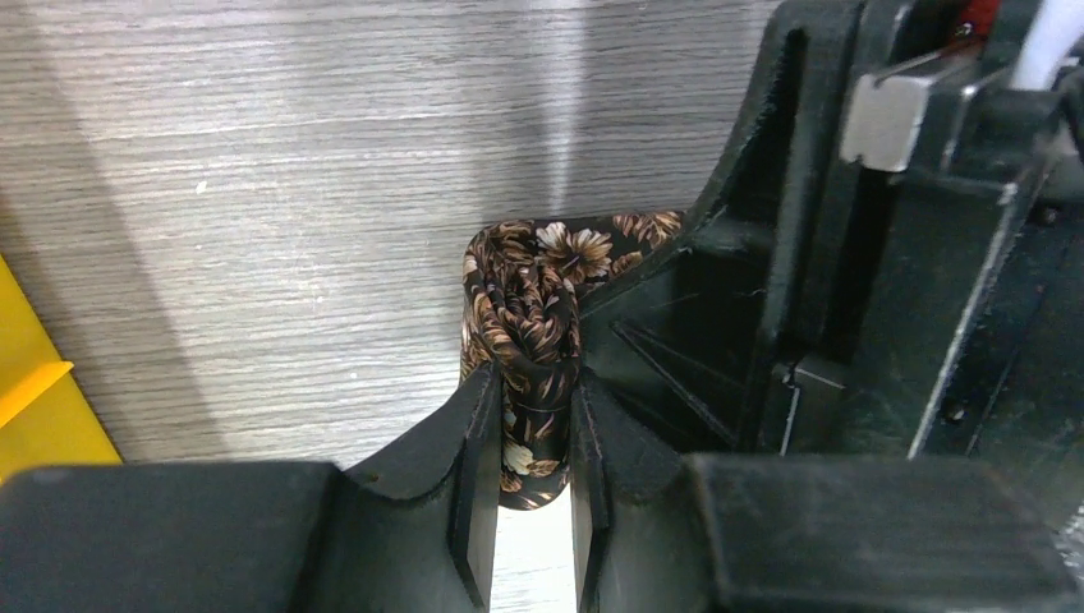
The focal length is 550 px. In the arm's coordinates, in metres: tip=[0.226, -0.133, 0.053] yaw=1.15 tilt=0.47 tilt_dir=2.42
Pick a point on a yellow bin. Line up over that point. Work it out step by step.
Yellow bin: at (50, 428)
Going straight down, the gripper lands at: (532, 376)
Error right in the picture ≈ -0.137 m
Error up in the picture ≈ -0.019 m
Picture right, in the arm's axes = (cos(yaw), sin(yaw)) = (cos(1.15), sin(1.15)) = (0.408, 0.913)
Picture up, in the arm's axes = (-sin(yaw), cos(yaw)) = (-0.913, 0.408)
Move = error right * picture right + error up * picture up = -0.137 * (0.408, 0.913) + (-0.019) * (-0.913, 0.408) = (-0.039, -0.133) m
Target = tip + move = (0.226, -0.133) + (-0.039, -0.133) = (0.187, -0.266) m
Distance to move = sqrt((-0.039)^2 + (-0.133)^2) = 0.139 m
Lined up before the move (within 0.02 m)? 0.139 >= 0.02, so no
